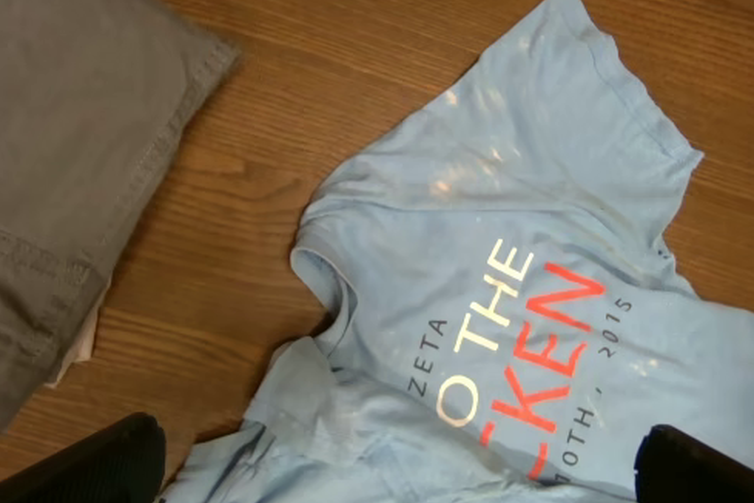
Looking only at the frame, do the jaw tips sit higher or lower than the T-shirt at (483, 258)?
lower
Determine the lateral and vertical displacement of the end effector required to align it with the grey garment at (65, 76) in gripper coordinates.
181 mm to the left and 46 mm up
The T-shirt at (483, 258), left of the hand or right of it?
right
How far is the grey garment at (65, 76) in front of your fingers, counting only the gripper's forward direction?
211 mm
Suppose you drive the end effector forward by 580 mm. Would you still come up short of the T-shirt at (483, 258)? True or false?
false
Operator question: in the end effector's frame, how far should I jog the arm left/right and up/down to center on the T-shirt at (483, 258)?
60 mm to the right and 91 mm down
